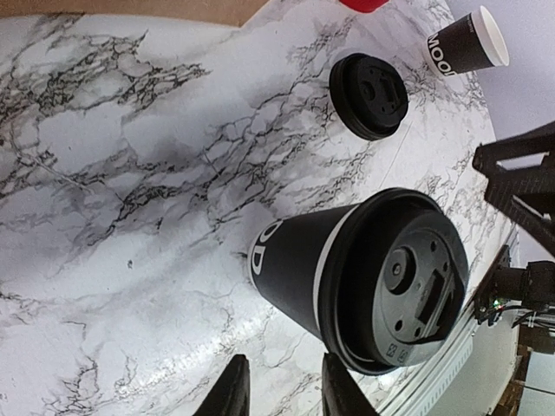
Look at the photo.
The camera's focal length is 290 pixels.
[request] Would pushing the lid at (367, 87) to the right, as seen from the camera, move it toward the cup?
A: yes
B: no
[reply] A
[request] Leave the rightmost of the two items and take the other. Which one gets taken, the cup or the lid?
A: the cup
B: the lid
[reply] B
